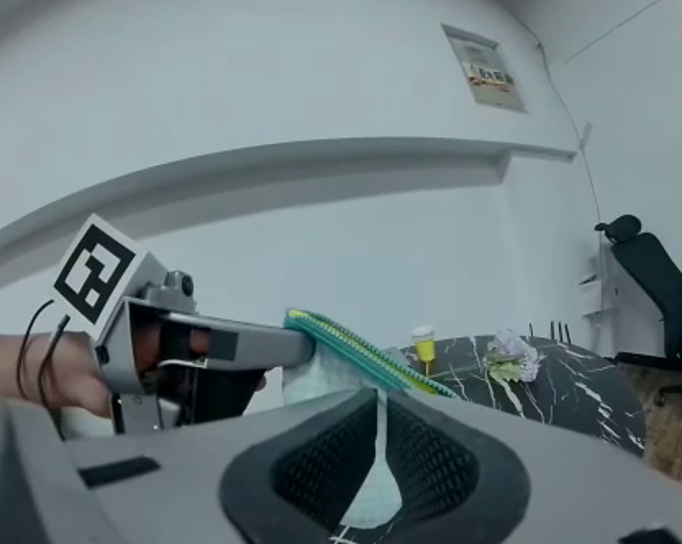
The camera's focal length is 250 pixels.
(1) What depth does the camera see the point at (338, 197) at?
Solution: About 0.897 meters.
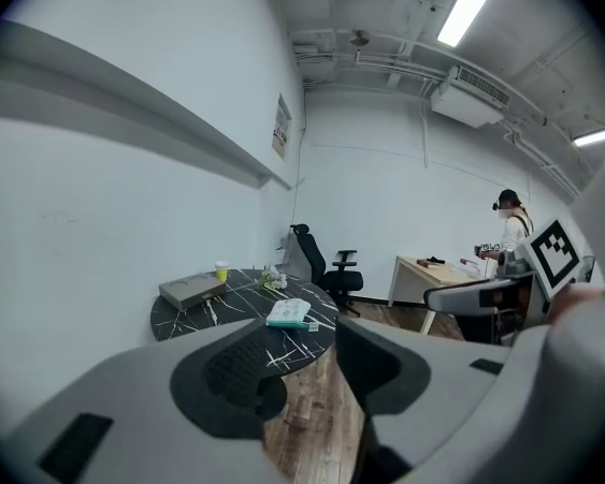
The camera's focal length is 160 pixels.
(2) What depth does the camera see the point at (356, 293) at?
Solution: About 2.227 meters.
